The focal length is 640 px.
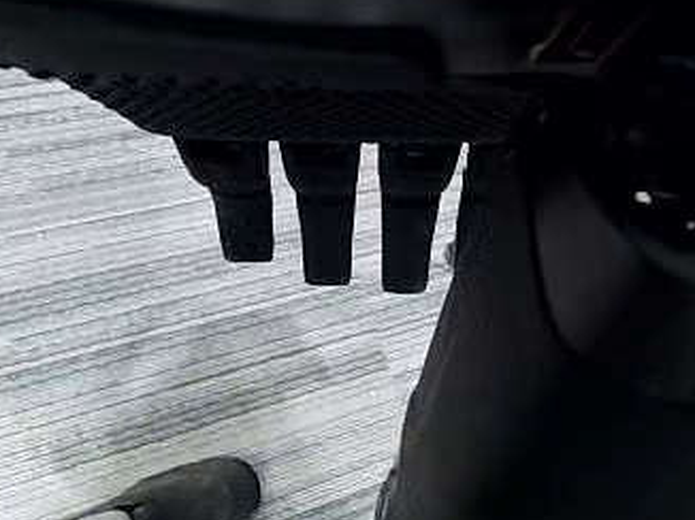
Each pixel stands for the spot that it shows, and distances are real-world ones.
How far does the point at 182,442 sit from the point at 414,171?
447mm

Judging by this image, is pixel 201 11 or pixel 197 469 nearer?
pixel 201 11

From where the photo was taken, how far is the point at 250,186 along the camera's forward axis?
158 mm

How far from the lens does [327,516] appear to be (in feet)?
1.79

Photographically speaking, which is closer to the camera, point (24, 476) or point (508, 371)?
point (508, 371)

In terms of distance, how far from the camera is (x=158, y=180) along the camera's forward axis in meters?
0.56

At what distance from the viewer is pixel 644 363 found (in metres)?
0.05

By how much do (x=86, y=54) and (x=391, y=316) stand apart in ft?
1.76

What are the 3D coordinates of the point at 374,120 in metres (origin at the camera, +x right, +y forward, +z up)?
(0.003, 0.079, 0.017)

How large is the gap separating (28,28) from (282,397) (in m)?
0.51

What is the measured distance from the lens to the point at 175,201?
55.9 centimetres

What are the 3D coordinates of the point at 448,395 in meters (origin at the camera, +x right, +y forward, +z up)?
(0.011, 0.068, -0.014)

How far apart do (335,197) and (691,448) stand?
0.394 feet

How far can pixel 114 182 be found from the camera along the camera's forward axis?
1.808 feet

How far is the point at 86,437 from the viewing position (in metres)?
0.51

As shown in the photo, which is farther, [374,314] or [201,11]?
[374,314]

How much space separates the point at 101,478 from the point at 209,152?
451mm

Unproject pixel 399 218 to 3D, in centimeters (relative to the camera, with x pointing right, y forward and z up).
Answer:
(1.3, 16.1, 1.0)

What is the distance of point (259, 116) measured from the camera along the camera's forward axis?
0.08m

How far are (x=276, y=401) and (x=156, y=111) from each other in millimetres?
485

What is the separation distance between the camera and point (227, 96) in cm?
7.9
